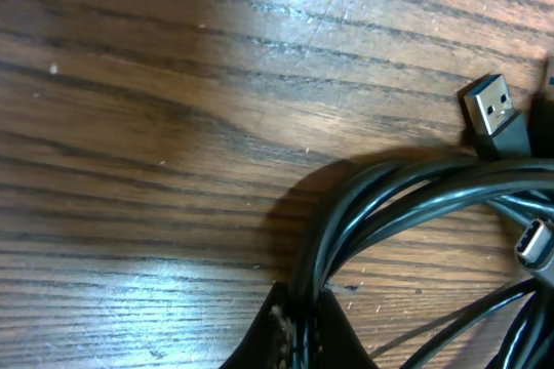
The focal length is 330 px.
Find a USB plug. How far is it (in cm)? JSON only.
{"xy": [497, 119], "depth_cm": 9.5}
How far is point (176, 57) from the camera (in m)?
0.07
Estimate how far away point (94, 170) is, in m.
0.07
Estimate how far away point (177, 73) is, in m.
0.07
